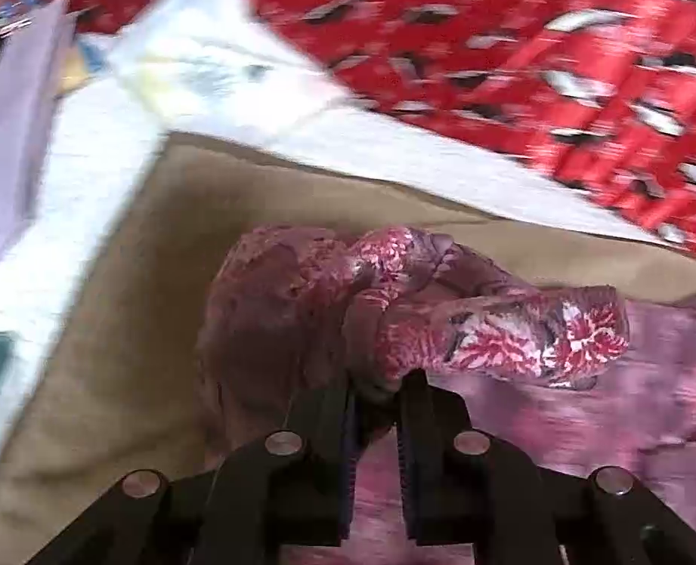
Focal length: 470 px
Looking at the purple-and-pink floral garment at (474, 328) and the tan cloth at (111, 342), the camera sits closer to the purple-and-pink floral garment.
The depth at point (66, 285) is 255 millimetres.
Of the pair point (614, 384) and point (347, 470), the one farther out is point (614, 384).
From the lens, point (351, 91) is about 390 millimetres away.
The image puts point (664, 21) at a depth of 239 millimetres.
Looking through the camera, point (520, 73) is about 322 millimetres away.
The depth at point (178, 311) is 251 millimetres.
